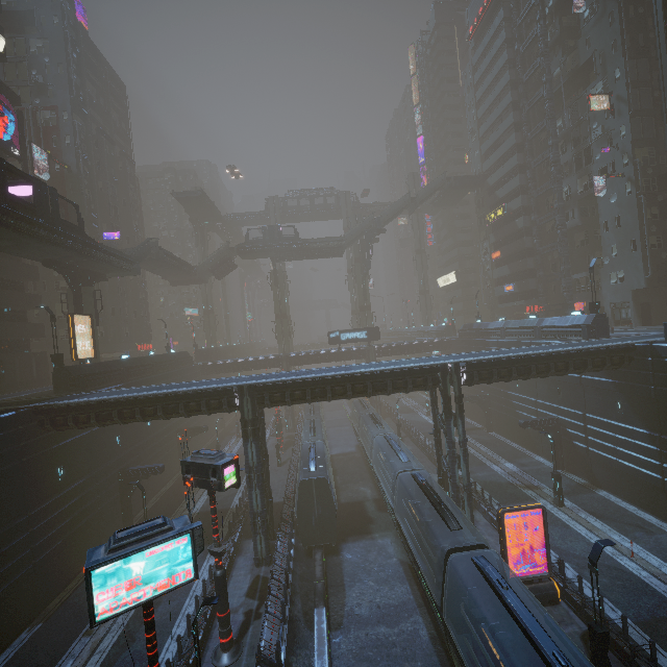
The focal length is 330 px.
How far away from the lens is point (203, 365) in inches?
1971

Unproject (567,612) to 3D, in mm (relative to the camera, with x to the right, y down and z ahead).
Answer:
(11411, 13597, 16266)

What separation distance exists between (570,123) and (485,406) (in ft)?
122

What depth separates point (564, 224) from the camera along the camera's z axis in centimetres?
4212

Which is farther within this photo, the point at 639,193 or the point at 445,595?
the point at 639,193

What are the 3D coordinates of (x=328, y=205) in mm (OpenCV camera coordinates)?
(-1039, -28280, 73875)

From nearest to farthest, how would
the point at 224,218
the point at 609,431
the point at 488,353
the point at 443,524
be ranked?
the point at 443,524 → the point at 488,353 → the point at 609,431 → the point at 224,218

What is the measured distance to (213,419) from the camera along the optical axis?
54.2 m

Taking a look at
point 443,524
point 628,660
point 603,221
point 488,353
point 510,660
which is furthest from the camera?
point 603,221

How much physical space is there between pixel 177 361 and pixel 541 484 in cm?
4203

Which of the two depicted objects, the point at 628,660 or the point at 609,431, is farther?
the point at 609,431

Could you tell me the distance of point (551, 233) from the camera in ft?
152

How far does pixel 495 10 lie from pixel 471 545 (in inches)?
2744

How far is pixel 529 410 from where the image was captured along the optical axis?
34.9 m

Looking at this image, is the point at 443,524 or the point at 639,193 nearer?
the point at 443,524

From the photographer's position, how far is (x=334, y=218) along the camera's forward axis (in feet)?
255

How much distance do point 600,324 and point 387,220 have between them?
37808 mm

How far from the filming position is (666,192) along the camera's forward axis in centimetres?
3634

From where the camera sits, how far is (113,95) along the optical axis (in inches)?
2190

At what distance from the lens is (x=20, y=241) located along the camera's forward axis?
2338 cm

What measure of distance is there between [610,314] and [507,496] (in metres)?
26.3

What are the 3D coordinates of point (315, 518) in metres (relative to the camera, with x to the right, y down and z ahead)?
(-1.27, 12.91, 23.27)

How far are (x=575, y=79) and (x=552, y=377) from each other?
3862 cm
